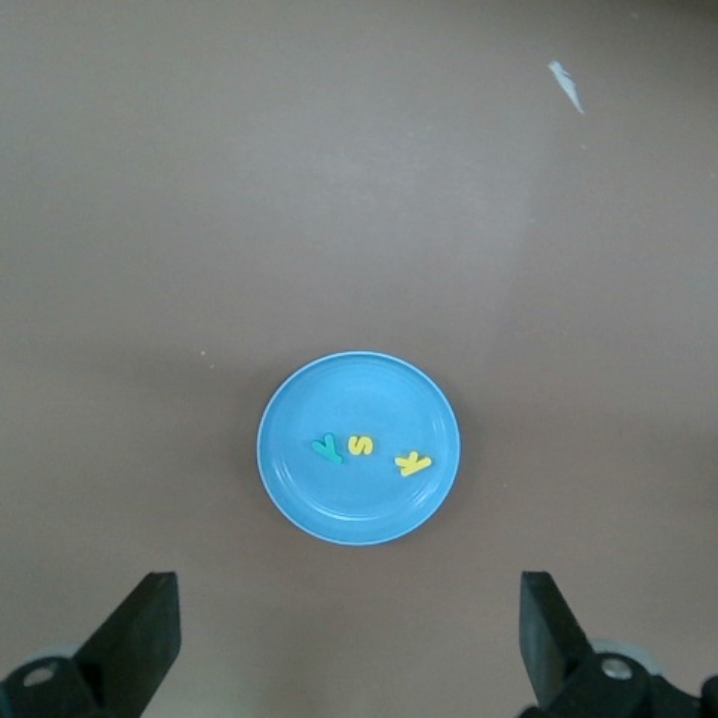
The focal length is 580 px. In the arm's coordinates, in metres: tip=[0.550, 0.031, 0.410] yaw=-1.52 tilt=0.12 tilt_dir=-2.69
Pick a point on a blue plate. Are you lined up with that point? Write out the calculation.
Blue plate: at (350, 497)
Spot straight below the gripper: (356, 349)
Gap right in the image ~ -0.011 m
Gap up in the image ~ -0.156 m
Image right, in the arm's axes = (cos(yaw), sin(yaw)) = (cos(-1.52), sin(-1.52)) = (0.051, -0.999)
Image up, in the arm's axes = (-sin(yaw), cos(yaw)) = (0.999, 0.051)
Move = gap right * image right + gap up * image up = -0.011 * (0.051, -0.999) + (-0.156) * (0.999, 0.051) = (-0.156, 0.003) m
Goal = tip + move = (0.550, 0.031) + (-0.156, 0.003) = (0.394, 0.034) m
Distance to move = sqrt((-0.156)**2 + 0.003**2) = 0.156 m
Lined up (within 0.02 m)? 0.156 >= 0.02, so no
